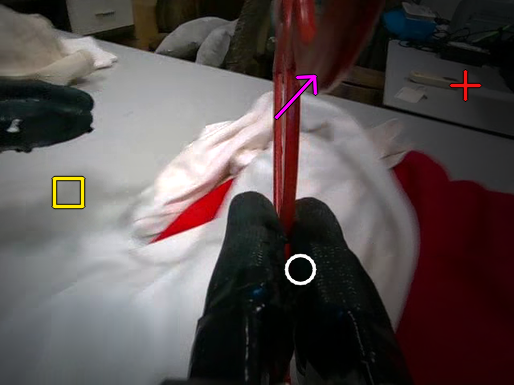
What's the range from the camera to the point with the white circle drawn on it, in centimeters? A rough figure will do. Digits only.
7

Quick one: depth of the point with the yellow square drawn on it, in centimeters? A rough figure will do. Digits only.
35

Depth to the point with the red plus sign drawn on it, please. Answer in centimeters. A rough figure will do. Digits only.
101

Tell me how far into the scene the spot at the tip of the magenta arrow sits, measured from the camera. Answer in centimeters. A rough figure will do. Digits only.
6

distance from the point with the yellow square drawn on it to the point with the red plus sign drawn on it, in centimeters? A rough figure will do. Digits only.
113

